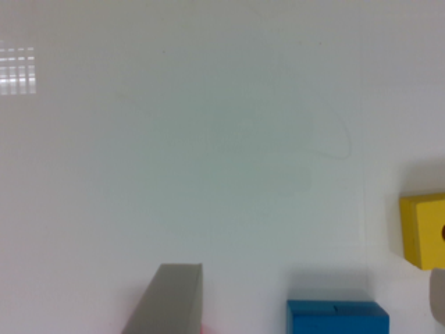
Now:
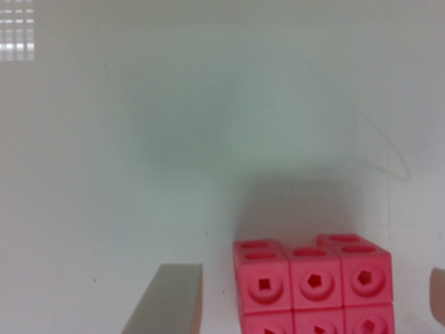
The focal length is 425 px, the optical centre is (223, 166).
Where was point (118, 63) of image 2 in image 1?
[112, 93]
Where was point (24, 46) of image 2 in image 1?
[26, 80]
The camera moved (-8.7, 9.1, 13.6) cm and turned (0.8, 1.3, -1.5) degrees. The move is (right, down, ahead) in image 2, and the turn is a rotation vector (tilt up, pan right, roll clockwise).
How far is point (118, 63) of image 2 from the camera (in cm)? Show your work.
Same point in image 1: (112, 93)
Lens distortion: small
Without the rotation = (112, 93) rotated by (-0.8, -1.3, 1.5) degrees = (104, 96)
Disparity in y = 96 - 63 = 33 px
Pixels from centre = 96 - 166 = -70 px
Depth = (focal length * move down - pixels from centre * move ahead) / disparity = (425 * 9.1 - (-70) * 13.6) / 33 = (3867.5 - (-952)) / 33 = 4819.5 / 33 = 146.0 cm
